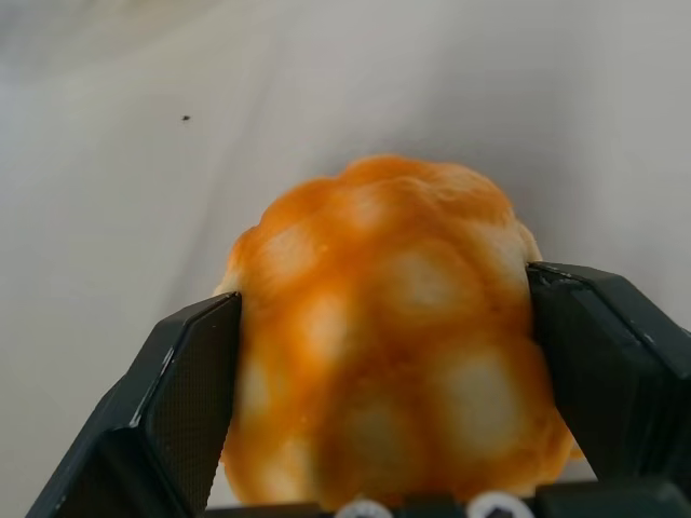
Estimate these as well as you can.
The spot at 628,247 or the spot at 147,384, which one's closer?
the spot at 147,384
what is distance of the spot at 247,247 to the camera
approx. 9.9 cm
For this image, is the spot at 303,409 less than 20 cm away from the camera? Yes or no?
yes
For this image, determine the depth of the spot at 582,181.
approx. 11.7 cm
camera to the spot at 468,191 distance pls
approx. 8.9 cm
